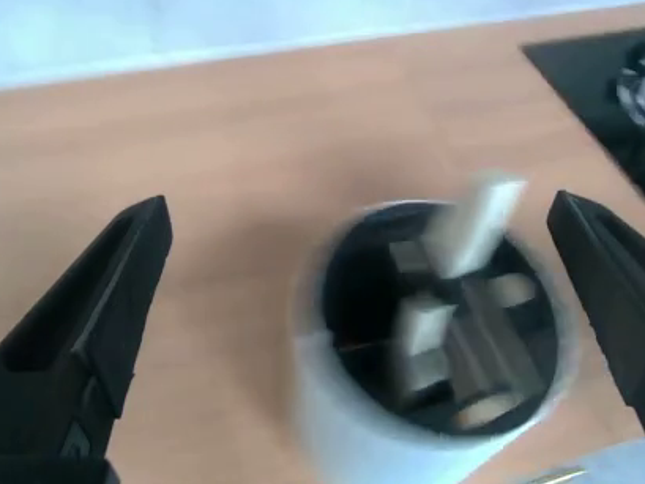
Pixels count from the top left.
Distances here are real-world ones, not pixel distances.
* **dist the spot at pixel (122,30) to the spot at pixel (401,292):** 56 cm
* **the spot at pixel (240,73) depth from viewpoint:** 68 cm
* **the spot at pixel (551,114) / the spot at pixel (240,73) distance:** 43 cm
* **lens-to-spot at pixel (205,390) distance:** 44 cm
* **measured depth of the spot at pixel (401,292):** 28 cm
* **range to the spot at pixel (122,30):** 65 cm
